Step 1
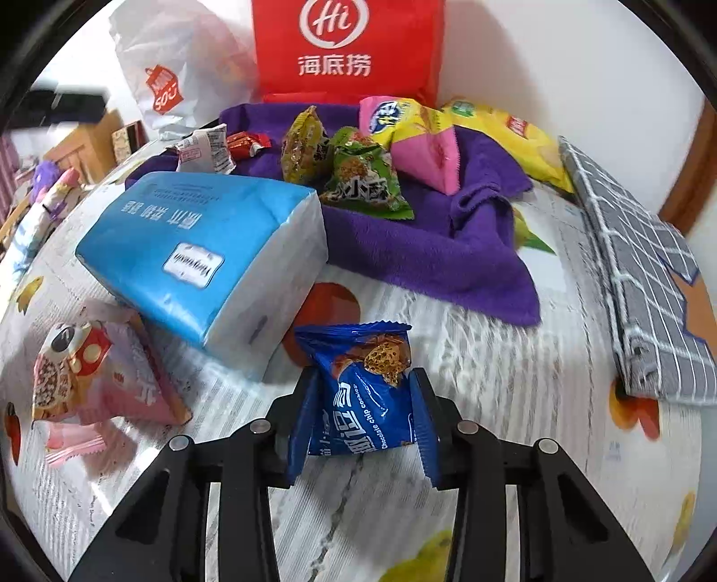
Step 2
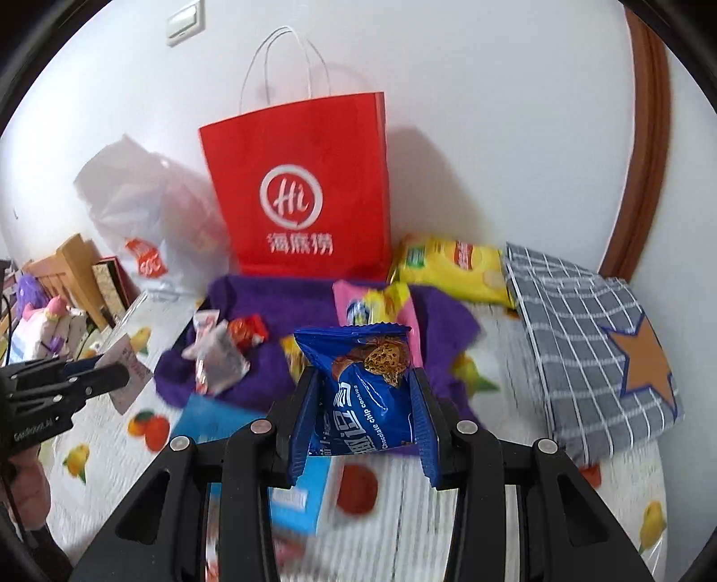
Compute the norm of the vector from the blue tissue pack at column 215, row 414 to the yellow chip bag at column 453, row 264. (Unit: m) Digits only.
0.346
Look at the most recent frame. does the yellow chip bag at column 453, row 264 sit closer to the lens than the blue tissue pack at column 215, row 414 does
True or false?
false
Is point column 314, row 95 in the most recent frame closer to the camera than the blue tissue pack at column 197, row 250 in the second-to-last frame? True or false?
false
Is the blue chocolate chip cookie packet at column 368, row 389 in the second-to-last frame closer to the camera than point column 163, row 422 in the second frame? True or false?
true
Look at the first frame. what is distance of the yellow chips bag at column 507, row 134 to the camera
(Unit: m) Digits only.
0.241
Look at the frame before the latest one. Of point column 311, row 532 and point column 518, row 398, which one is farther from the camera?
point column 518, row 398
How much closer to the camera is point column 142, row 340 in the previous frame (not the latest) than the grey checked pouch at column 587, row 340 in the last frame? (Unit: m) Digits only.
0.162
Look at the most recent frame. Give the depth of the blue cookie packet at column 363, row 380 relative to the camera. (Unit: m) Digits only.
0.107
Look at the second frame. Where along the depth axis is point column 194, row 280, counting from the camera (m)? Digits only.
0.388
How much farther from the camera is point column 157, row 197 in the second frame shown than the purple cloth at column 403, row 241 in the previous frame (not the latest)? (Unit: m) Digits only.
0.160
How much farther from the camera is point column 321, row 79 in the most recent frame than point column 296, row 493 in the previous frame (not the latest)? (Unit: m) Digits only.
0.202
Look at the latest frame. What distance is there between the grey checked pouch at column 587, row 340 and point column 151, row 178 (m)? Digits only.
0.656
